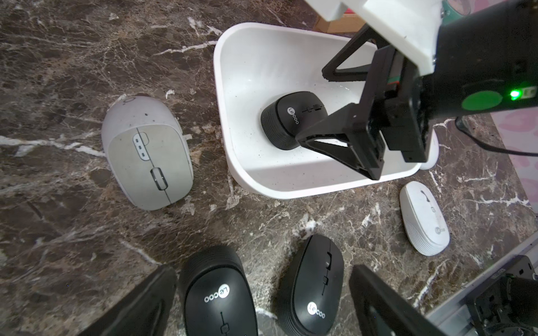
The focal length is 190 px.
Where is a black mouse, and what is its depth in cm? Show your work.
Location: (311, 287)
Endpoints: (282, 281), (341, 292)
Size in pixels = sqrt((341 - 282)^2 + (292 - 281)^2) = 60 px
Physical size: about 6.2 cm
Depth = focal length * physical size / size in pixels = 190 * 6.2 / 60 = 19.6 cm
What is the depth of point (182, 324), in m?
0.166
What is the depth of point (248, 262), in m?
0.196
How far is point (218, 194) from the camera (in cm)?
20.2
